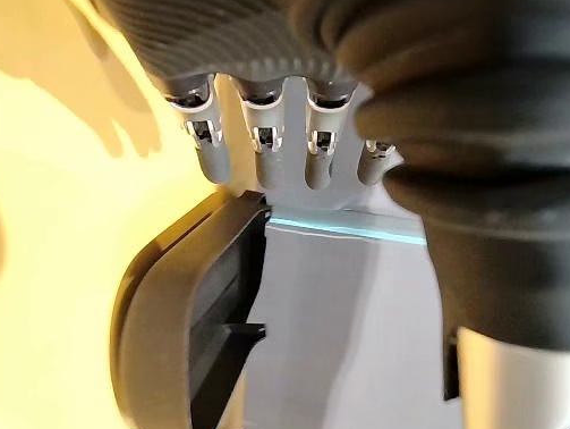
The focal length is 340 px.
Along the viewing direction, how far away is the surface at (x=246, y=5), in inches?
2.7 in
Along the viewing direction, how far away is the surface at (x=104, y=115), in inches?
6.0 in
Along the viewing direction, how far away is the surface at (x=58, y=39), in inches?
4.8 in
